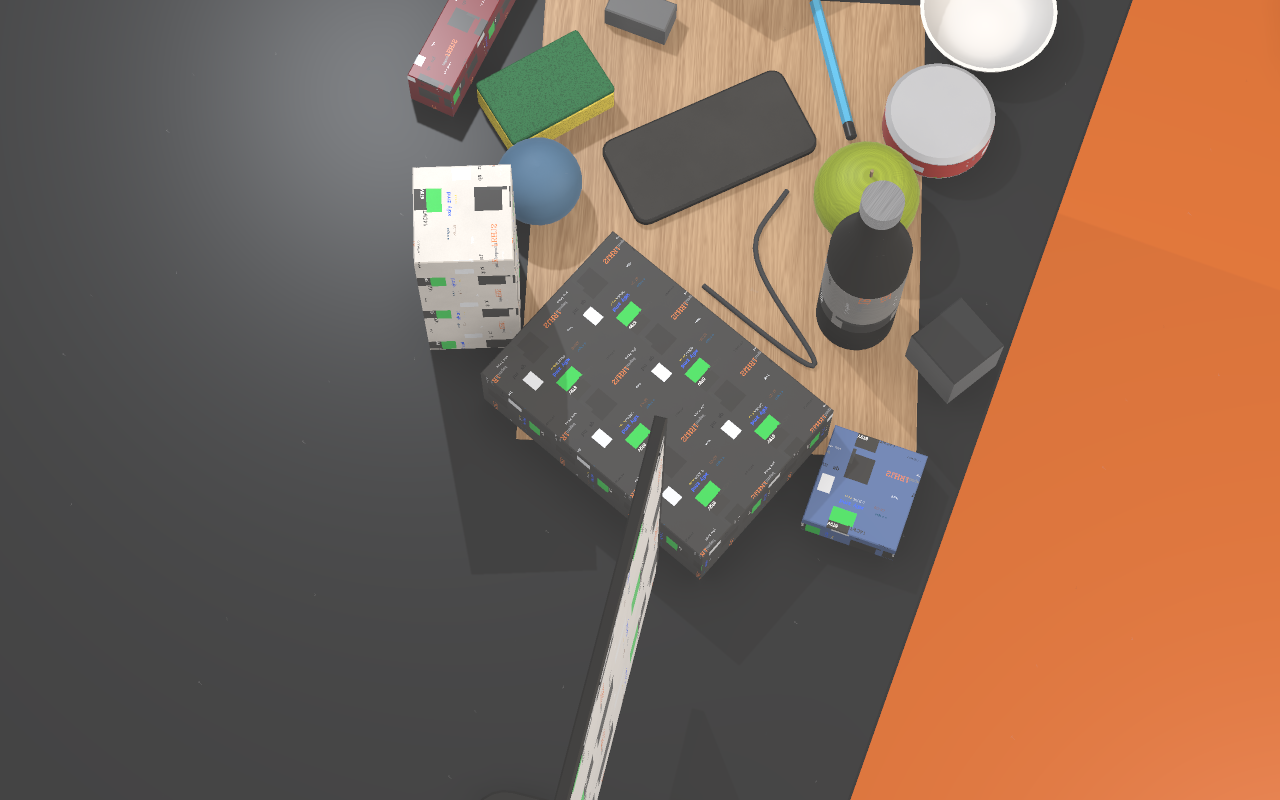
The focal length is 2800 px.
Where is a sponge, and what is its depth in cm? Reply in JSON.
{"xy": [546, 92], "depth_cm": 215.3}
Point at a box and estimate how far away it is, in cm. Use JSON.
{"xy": [640, 369], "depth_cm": 205.4}
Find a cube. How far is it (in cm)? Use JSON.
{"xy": [954, 350], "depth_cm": 207.6}
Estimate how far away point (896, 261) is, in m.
1.982
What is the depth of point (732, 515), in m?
2.021
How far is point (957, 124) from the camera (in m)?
2.147
